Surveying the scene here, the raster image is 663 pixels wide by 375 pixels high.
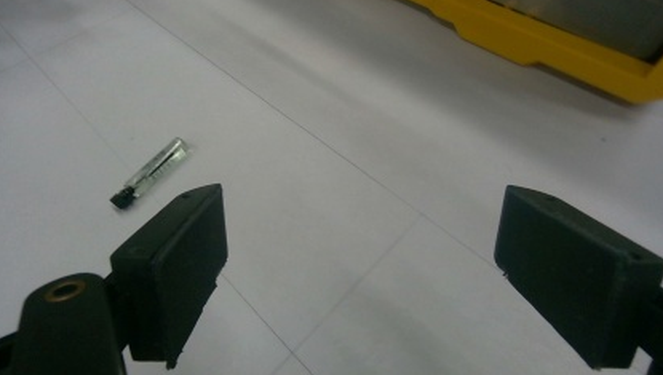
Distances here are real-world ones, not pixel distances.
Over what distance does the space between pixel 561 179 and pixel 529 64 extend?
0.094 metres

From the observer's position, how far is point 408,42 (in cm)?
26.0

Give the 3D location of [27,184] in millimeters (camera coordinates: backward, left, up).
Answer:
(-203, 181, 2)

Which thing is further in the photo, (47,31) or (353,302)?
(47,31)

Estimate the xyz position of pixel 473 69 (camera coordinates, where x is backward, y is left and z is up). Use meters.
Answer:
(-0.240, -0.098, 0.082)

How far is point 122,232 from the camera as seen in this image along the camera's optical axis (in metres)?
0.184

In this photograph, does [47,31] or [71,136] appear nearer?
[71,136]

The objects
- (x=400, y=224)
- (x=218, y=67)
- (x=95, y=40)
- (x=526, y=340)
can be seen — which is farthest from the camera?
(x=95, y=40)

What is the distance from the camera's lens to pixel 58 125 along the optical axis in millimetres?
229

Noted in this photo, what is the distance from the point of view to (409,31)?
266 millimetres

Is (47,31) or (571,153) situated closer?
(571,153)

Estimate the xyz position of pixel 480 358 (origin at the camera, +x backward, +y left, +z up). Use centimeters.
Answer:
(-14.6, -6.3, -7.2)

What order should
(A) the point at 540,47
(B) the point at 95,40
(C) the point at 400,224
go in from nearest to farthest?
(C) the point at 400,224 < (A) the point at 540,47 < (B) the point at 95,40

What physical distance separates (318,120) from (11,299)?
185 mm

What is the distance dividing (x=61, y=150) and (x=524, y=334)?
0.910 ft

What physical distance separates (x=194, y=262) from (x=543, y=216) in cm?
8.0

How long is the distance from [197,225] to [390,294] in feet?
0.357

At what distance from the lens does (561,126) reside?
21.0cm

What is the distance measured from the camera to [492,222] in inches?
7.02

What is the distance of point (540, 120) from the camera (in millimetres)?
213

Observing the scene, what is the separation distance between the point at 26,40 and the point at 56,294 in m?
0.329

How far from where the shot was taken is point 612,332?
0.065 metres

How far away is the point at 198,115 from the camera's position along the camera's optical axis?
229 mm
